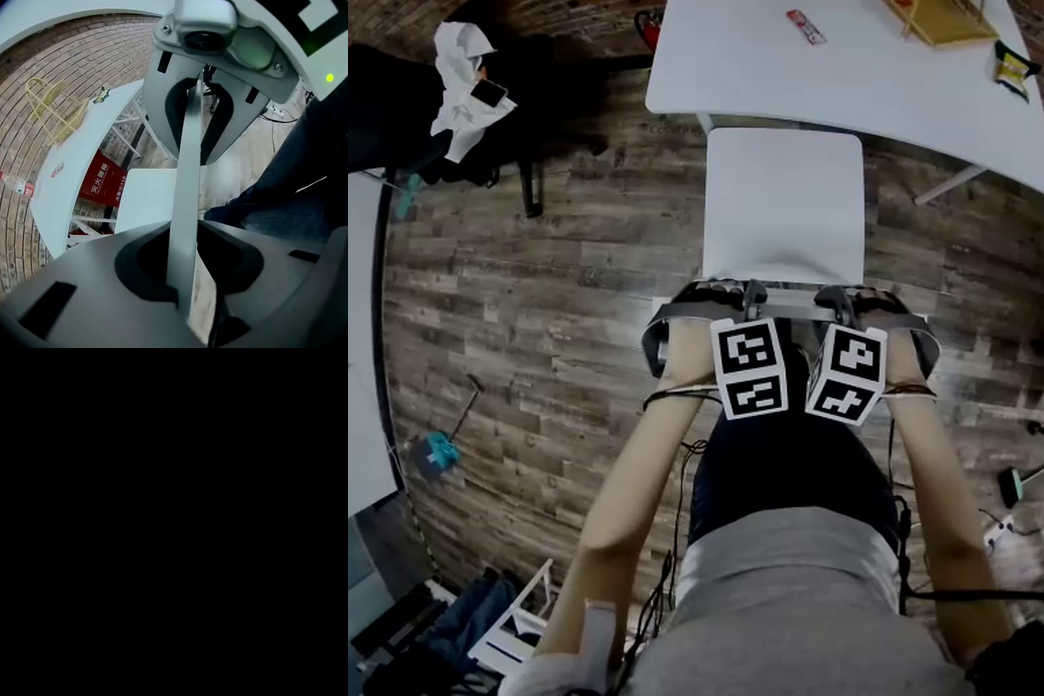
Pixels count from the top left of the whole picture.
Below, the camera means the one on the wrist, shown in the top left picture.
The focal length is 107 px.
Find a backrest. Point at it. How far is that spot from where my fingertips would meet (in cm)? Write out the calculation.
Where the fingertips would meet: pixel (193, 216), depth ~ 11.0 cm
Backrest: pixel (186, 191), depth ~ 8.1 cm
Ahead = object depth - fingertip depth = 8.1 - 11.0 = -2.9 cm
Right of the fingertips ~ -0.7 cm
Down from the fingertips ~ -3.6 cm
Total distance = sqrt(ahead**2 + right**2 + down**2) = sqrt((-2.9)**2 + (-0.7)**2 + (-3.6)**2) = 4.7 cm
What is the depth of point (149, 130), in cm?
73.4
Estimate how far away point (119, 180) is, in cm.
78.9
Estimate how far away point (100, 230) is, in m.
0.727
